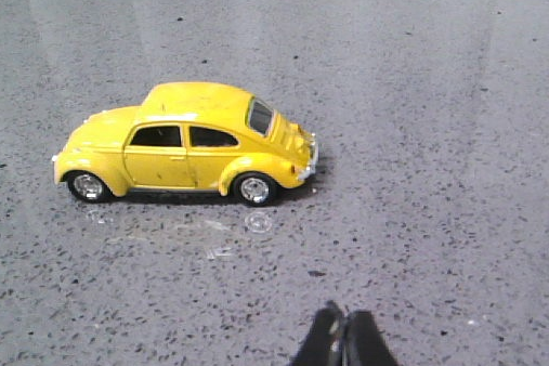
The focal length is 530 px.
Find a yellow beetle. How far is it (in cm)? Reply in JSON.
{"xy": [187, 145], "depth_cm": 21.6}
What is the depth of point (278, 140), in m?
0.23
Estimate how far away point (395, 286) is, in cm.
19.0
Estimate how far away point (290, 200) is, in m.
0.23
